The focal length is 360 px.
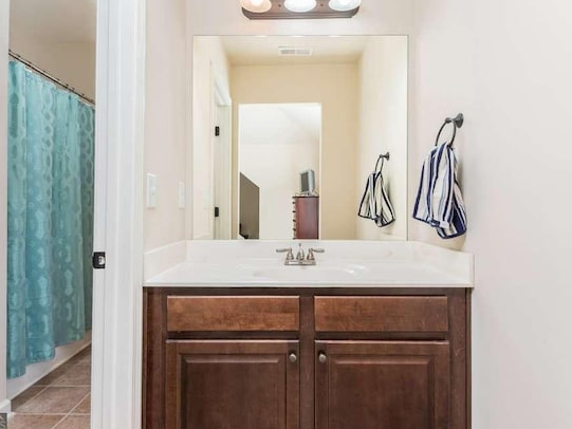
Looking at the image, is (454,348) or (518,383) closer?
(518,383)

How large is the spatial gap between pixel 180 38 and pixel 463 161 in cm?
139

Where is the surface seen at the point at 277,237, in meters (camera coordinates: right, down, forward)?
(-0.05, 0.12, 1.90)

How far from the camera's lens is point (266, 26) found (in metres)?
1.86

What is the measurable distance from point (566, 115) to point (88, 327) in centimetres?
294

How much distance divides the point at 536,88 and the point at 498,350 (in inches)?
30.3

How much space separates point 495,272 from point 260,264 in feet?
3.30

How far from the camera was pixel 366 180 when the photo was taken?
6.29 ft

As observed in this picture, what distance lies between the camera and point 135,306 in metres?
1.21

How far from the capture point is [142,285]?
4.10 feet

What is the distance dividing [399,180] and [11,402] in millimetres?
2373

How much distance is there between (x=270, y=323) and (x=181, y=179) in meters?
0.86

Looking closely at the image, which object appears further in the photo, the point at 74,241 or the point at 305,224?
the point at 74,241

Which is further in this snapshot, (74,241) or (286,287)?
(74,241)

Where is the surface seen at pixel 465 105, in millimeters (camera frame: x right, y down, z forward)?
(653, -399, 1322)

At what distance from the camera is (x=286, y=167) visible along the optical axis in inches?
76.7

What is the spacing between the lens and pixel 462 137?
4.43 ft

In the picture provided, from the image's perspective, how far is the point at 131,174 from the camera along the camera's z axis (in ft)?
3.85

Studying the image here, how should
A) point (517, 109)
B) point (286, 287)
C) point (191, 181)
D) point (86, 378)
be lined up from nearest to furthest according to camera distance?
1. point (517, 109)
2. point (286, 287)
3. point (191, 181)
4. point (86, 378)

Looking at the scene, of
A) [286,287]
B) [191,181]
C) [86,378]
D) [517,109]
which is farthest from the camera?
[86,378]

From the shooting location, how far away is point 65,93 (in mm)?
2278

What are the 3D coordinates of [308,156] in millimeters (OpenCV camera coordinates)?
(118, -311, 1943)

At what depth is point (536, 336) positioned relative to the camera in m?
0.97
